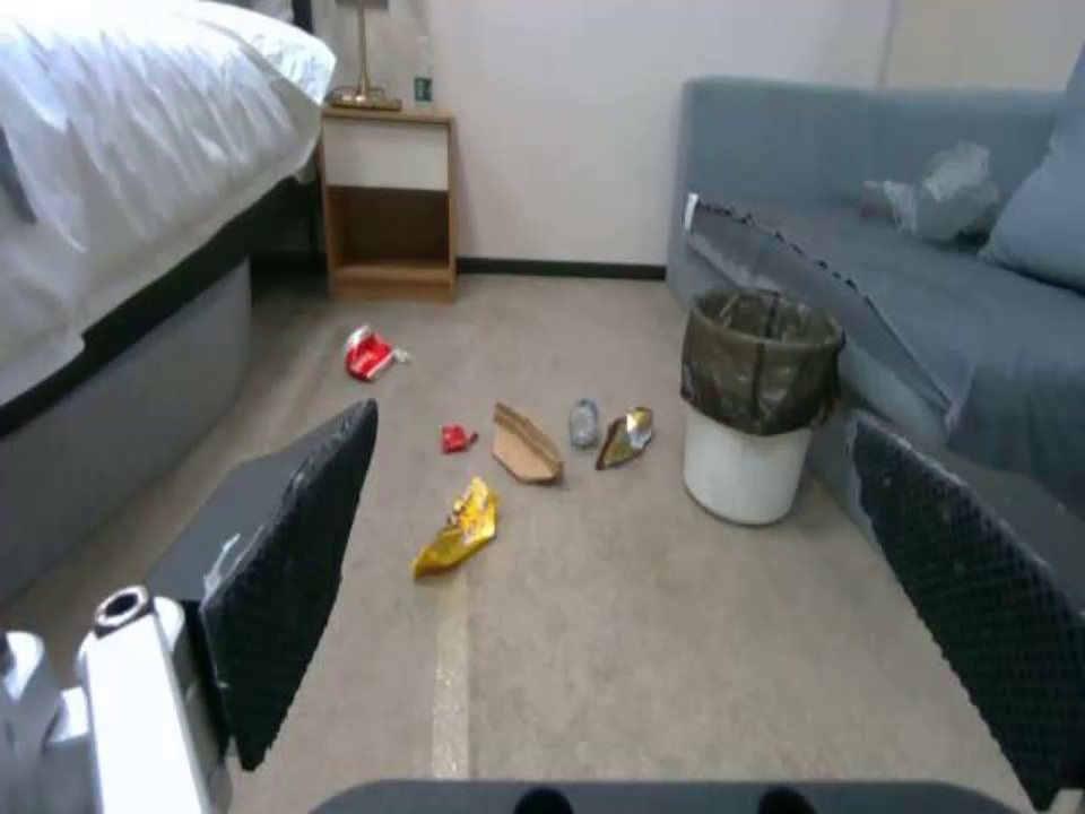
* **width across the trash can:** 22.5 centimeters
